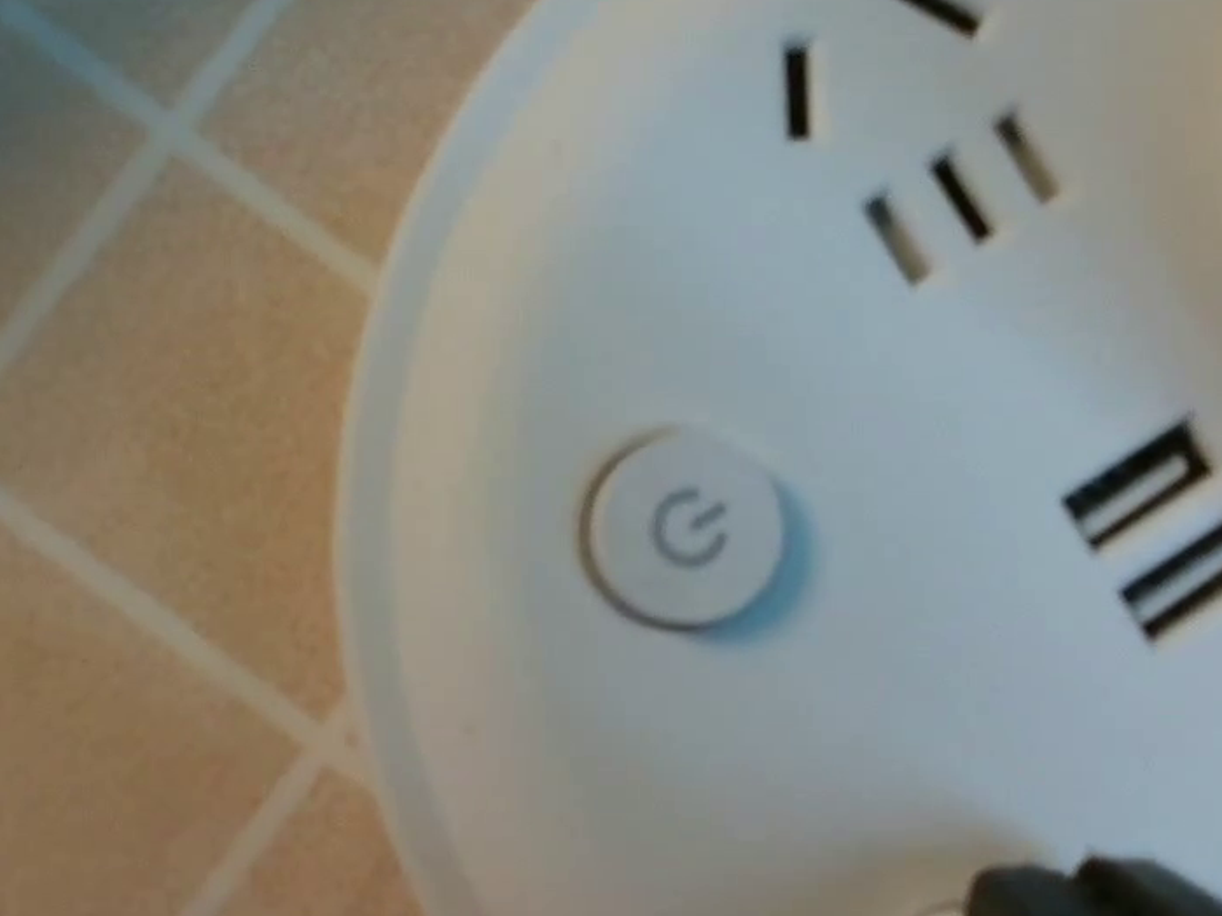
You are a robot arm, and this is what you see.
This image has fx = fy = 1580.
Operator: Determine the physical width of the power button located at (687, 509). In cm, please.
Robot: 1.5 cm
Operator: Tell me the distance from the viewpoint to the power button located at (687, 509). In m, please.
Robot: 0.123 m
